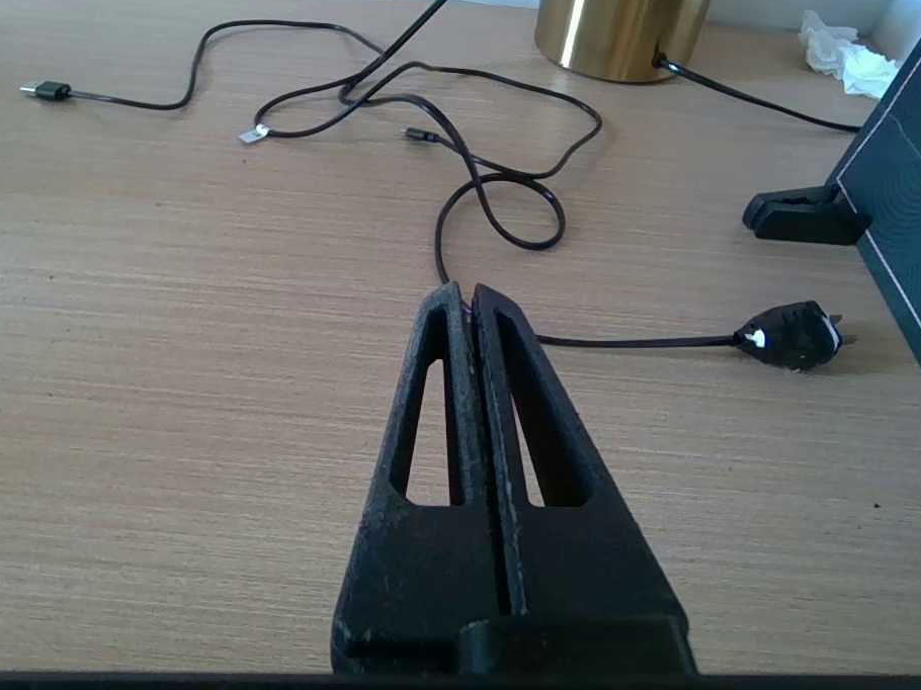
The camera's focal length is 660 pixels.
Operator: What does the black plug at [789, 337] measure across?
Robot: Best guess: 4.5 centimeters.
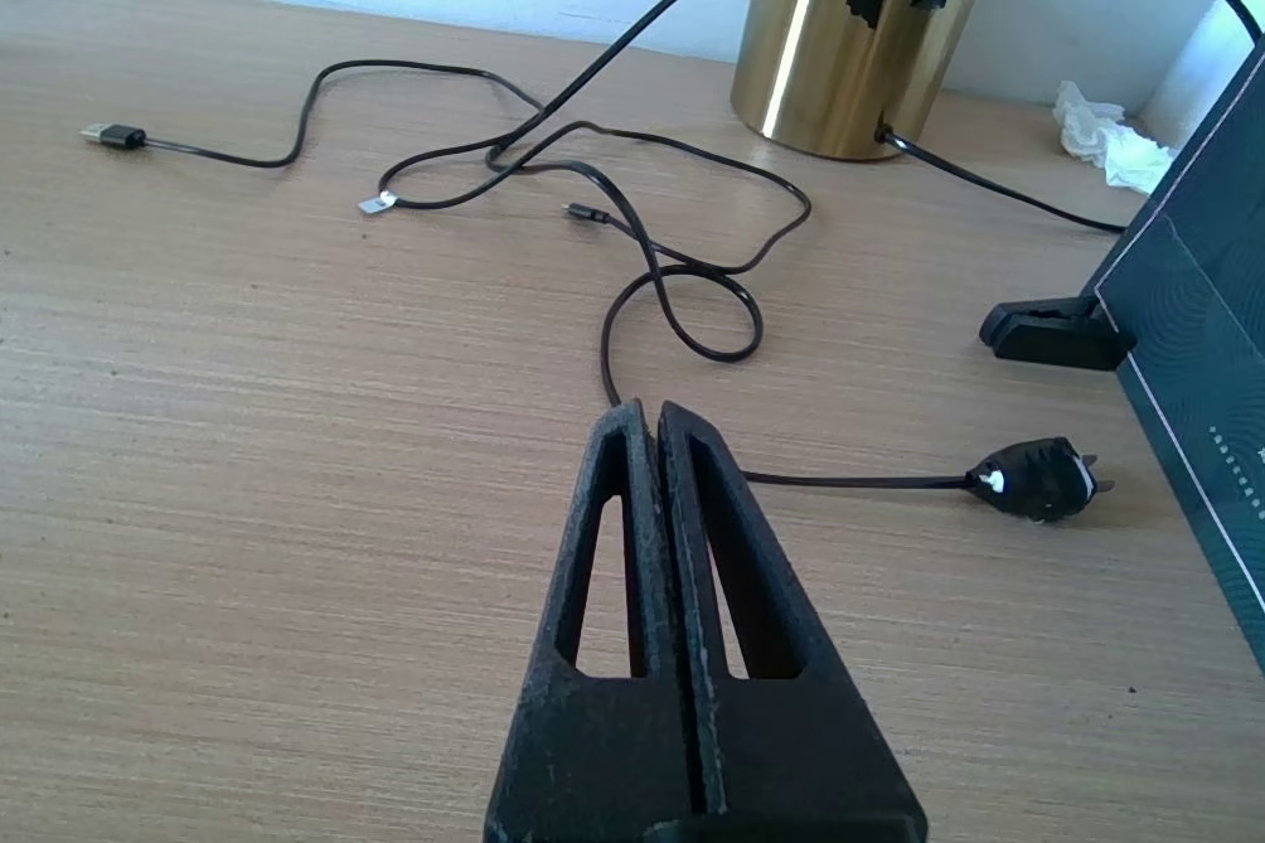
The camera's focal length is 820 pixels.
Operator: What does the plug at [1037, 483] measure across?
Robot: Best guess: 4.6 centimeters.
